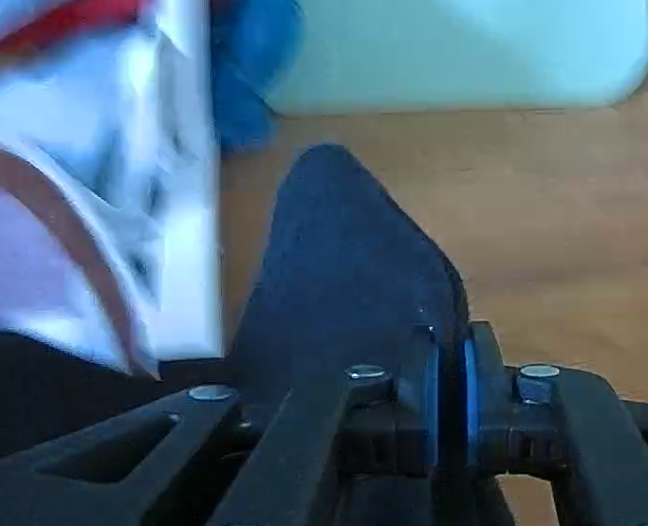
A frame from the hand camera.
**Question:** Judging from the image, how far is the surface at [635, 441] from the surface at [106, 343]? Roughly is fine.
**Answer:** Close to 31 cm.

**Question:** What's the range from the camera to the surface at [342, 407]? Roughly is fine.
**Answer:** Looks like 9 cm.

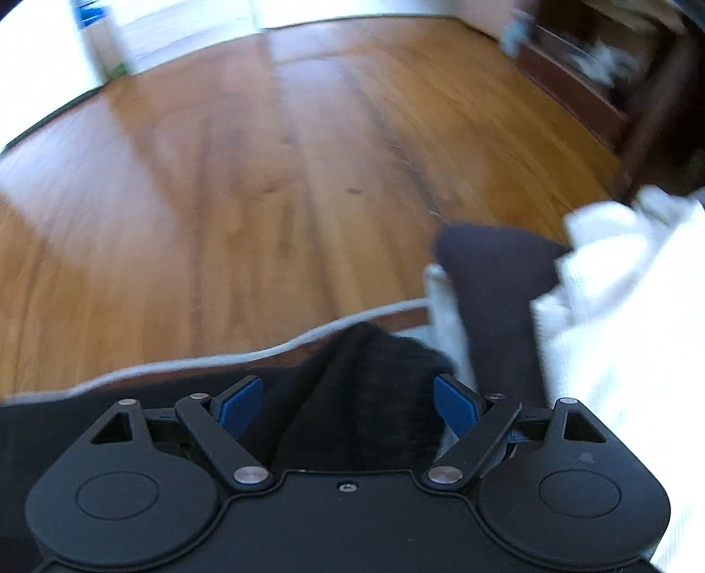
**Question:** Judging from the image, how far is the surface at [166, 292] from the surface at [551, 102]? Roughly is fine.
**Answer:** Close to 74 cm.

**Question:** What's the range from the camera to the surface at [418, 332]? Roughly is fine.
**Answer:** Looks like 26 cm.

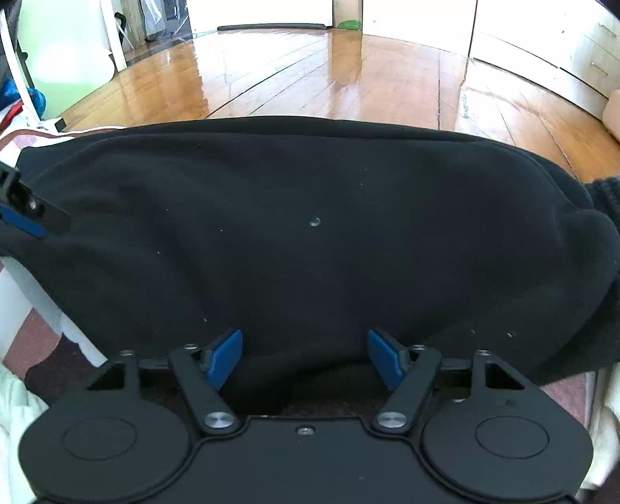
**Question:** Judging from the image, how far is the surface at [496, 133] from the surface at [342, 367]? Roughly is fine.
**Answer:** Close to 52 cm.

**Question:** What's the range from the camera to the surface at [165, 271]? Roughly is fine.
**Answer:** Looks like 17 cm.

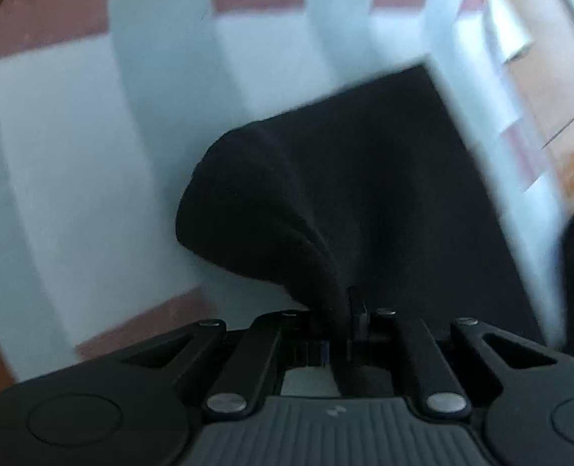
**Question:** Judging from the image, how far is the surface at [452, 415] from the surface at [194, 307]? Roughly is fine.
**Answer:** Close to 14 cm.

**Question:** What's the range from the camera to the surface at [194, 307]? Roughly is fine.
**Answer:** Looks like 17 cm.

